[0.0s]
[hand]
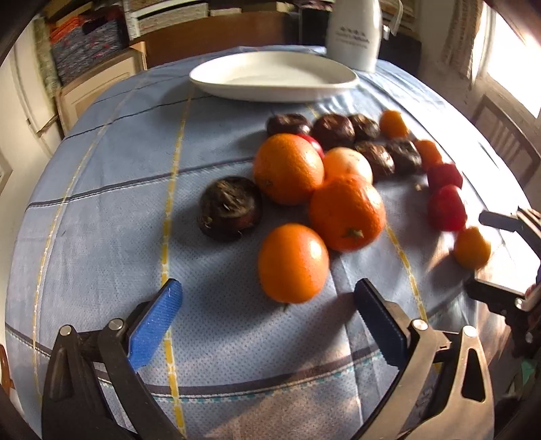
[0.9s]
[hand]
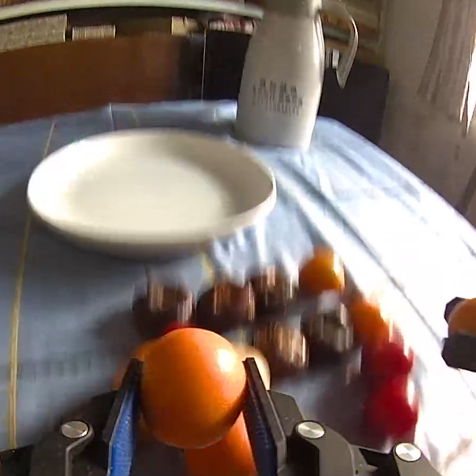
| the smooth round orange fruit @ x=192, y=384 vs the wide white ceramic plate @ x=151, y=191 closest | the smooth round orange fruit |
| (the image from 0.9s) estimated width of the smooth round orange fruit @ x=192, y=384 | 3.3 centimeters |
